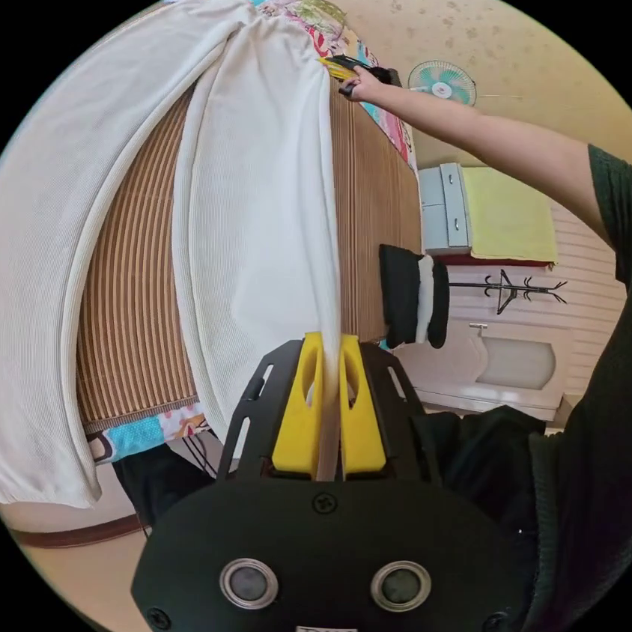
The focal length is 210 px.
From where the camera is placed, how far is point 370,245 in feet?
1.50

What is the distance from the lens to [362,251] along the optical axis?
1.423 feet

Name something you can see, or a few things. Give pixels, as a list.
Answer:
- white pants (257, 219)

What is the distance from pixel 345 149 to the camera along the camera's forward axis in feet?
1.20

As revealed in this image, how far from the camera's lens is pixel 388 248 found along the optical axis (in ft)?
1.57

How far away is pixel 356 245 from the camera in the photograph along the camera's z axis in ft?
1.36
